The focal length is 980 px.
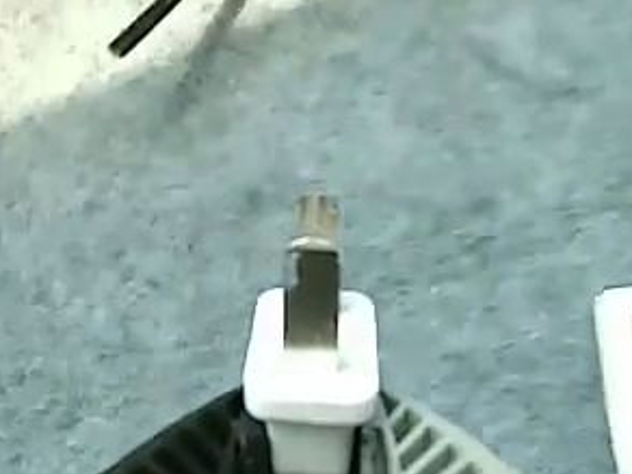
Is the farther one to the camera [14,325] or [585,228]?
[14,325]

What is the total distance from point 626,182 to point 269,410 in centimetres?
13.6

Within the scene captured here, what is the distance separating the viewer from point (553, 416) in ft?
0.74

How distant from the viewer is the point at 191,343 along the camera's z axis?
0.24 metres

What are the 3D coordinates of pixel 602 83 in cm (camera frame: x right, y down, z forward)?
(6.6, -3.5, 22.7)

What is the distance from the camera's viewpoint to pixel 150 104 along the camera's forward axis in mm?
246

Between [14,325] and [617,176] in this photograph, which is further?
[14,325]

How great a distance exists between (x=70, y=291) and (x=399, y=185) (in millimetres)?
87

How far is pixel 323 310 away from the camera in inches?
4.71

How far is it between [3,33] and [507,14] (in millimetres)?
127

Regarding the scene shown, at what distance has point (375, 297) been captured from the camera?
0.768 ft

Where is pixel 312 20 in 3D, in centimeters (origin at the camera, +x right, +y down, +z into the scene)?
(-0.1, -5.2, 23.9)

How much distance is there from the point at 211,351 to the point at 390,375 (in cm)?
4.5

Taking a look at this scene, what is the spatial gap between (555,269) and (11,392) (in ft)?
0.45

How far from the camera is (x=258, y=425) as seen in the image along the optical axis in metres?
0.12

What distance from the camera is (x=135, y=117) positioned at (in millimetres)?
246

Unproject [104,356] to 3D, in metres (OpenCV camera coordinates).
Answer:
(-0.053, 0.030, 0.244)

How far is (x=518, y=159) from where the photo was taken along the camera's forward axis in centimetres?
23.0

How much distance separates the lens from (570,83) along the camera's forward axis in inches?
8.99

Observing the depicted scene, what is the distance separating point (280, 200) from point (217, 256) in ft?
0.07
